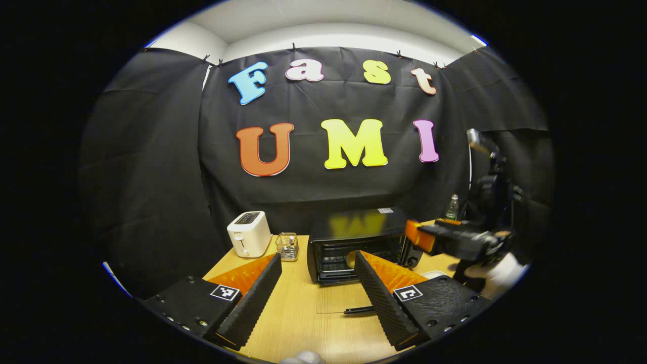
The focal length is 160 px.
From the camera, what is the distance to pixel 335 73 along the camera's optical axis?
71.5cm

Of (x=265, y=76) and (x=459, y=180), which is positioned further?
(x=459, y=180)

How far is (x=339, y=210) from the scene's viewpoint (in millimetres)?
799

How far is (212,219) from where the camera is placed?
73.3cm

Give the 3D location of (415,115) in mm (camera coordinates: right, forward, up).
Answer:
(553, 746, 471)

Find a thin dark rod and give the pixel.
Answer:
(360, 310)

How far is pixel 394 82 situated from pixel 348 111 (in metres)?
0.42

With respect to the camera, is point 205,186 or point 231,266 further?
point 205,186

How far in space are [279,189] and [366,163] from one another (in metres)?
0.47

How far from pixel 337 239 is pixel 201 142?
87.7 centimetres

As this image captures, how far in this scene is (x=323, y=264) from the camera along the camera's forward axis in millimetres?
447

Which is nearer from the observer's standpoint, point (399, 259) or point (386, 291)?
point (386, 291)

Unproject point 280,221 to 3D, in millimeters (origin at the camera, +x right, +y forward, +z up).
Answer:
(-214, 796, -210)

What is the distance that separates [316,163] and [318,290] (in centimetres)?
61.8

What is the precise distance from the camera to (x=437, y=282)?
6.1cm

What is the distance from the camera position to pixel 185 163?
1.870ft

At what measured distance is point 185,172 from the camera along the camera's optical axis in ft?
1.89

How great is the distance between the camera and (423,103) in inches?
28.93
